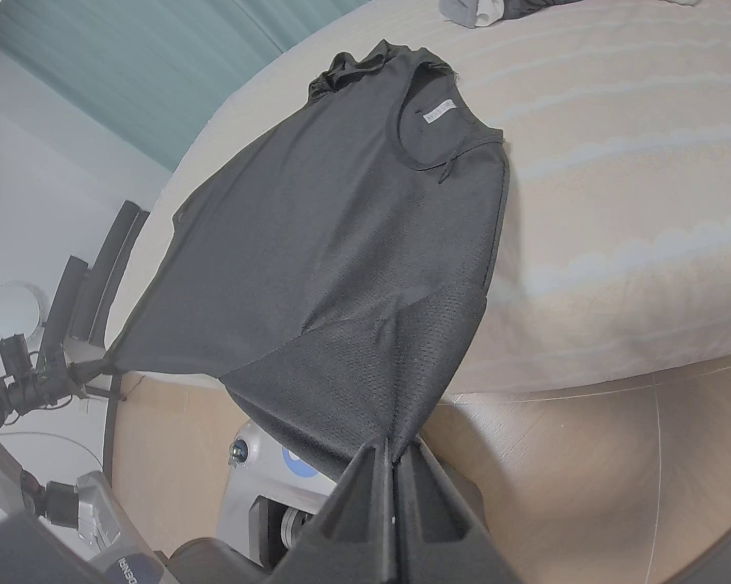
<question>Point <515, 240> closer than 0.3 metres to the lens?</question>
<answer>Yes.</answer>
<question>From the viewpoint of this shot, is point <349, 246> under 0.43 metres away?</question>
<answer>Yes.</answer>
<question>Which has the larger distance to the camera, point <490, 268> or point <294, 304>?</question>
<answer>Point <294, 304>.</answer>
